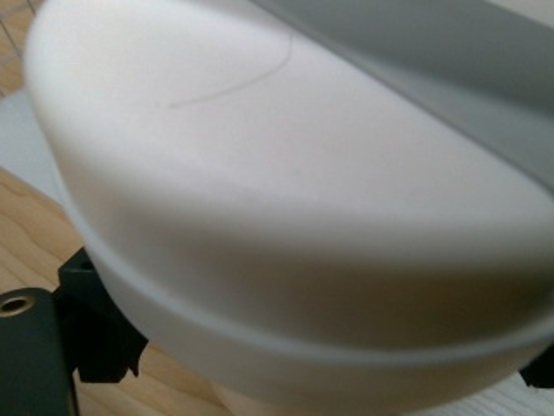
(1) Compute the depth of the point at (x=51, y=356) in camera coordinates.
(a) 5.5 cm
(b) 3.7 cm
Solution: a
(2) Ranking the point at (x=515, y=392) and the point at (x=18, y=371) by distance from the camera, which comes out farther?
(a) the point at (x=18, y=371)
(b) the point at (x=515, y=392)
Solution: b
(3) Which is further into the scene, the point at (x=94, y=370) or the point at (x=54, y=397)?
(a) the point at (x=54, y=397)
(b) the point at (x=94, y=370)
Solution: b
